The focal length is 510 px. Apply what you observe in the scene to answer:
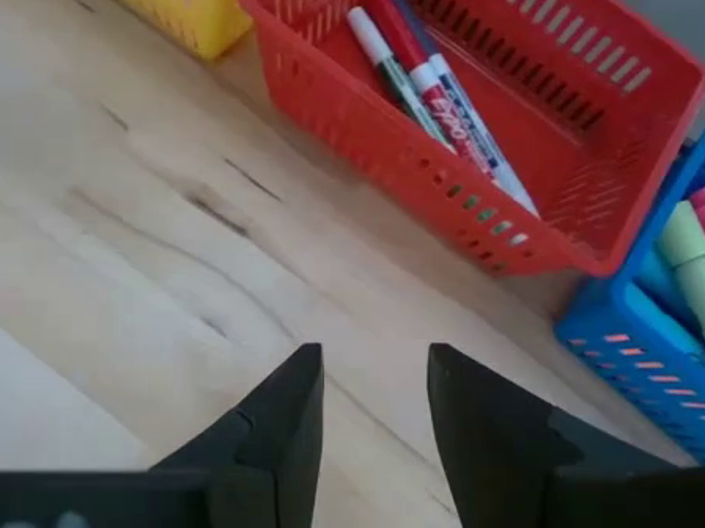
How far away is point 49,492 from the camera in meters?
0.03

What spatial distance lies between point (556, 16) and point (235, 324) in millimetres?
186

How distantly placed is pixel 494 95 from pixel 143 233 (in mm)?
173

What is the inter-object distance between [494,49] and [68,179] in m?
0.20

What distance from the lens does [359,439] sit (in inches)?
7.32

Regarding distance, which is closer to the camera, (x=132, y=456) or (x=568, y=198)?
(x=132, y=456)

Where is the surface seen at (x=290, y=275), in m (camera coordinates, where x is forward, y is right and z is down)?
(0.199, -0.025, 0.005)

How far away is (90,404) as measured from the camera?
0.17 metres

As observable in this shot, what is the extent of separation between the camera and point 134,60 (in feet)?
0.69

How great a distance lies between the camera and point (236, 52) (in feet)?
0.74

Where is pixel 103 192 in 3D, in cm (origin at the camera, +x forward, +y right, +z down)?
(19.0, -9.6, -2.7)

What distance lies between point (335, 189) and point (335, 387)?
8.2 centimetres

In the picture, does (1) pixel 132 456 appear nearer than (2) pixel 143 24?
Yes

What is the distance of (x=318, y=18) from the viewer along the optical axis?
0.712 feet

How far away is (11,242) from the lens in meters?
0.18

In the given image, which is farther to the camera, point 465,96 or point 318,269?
point 465,96

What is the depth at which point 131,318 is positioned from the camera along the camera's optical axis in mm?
179
